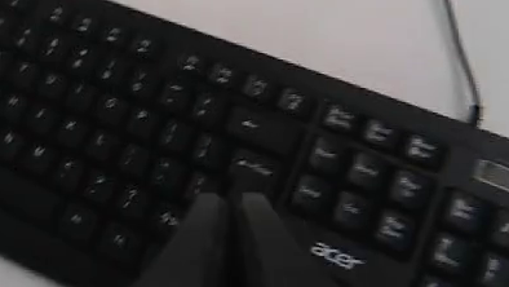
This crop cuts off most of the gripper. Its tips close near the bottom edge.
**Question:** Give the along-axis distance from the fingertip plane to the keyboard at (47, 118). Measure in mm. Tell me briefly.
**Answer:** Still 208 mm.

**Question:** right of the claw: the keyboard at (47, 118)? Yes or no?
**Answer:** no

